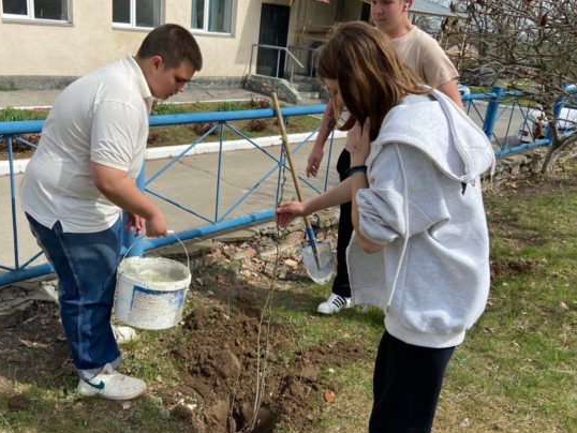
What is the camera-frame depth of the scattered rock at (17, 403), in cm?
232.8
